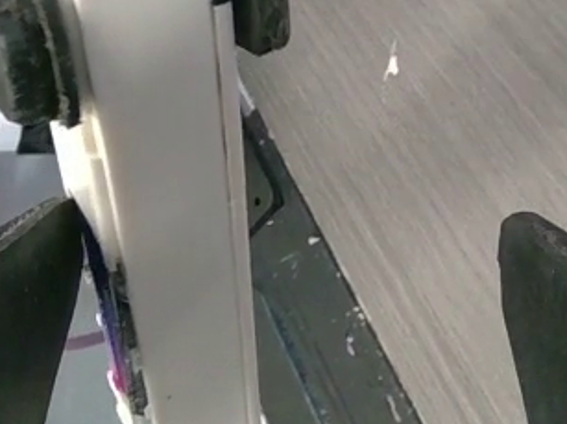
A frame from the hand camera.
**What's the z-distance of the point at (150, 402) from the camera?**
0.136 m

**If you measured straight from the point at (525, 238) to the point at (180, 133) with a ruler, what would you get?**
0.060 m

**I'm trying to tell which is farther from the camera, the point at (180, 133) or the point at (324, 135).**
The point at (324, 135)

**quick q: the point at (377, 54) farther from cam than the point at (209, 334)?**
Yes

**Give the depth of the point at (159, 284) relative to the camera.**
0.121 m

